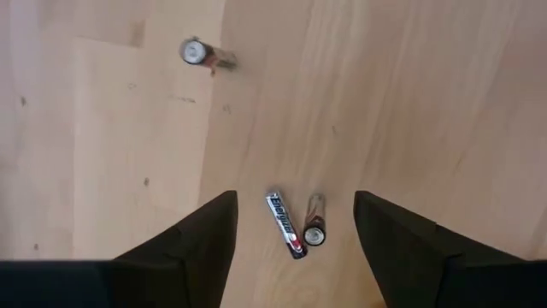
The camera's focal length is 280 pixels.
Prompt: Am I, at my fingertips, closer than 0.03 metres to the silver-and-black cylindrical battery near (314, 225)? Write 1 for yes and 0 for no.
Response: 1

